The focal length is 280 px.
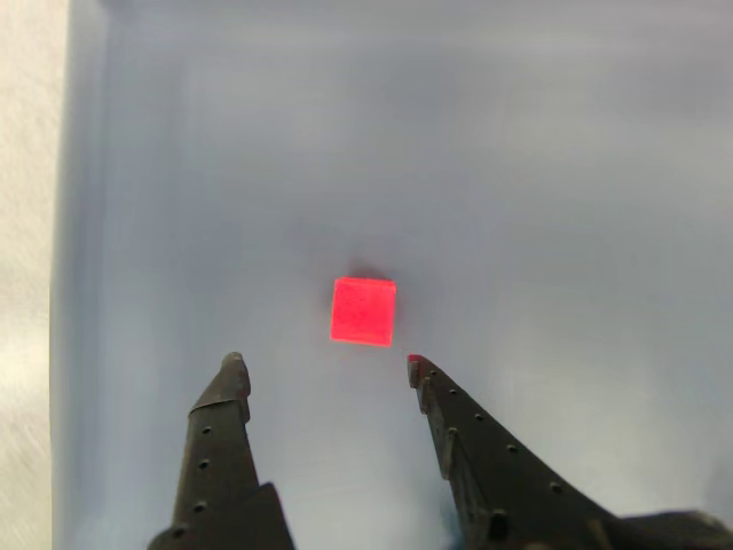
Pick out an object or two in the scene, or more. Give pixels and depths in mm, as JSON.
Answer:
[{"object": "red cube", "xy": [364, 311], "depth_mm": 141}]

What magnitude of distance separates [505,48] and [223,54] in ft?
0.554

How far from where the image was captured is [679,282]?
0.172m

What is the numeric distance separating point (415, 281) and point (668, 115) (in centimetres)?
19.3

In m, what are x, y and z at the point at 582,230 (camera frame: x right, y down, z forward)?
(0.136, -0.027, 0.171)

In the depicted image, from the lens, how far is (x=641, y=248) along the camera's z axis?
6.77 inches

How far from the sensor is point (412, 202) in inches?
6.68

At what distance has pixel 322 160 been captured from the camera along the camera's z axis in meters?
0.169

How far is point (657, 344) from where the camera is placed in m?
0.172

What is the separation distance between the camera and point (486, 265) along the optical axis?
17.0cm

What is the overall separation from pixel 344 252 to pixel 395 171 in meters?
0.058

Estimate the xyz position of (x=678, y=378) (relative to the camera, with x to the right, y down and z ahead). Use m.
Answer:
(0.200, 0.065, 0.172)

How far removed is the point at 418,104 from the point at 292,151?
0.081 m

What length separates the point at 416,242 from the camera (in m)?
0.170

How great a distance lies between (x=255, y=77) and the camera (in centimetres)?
16.7
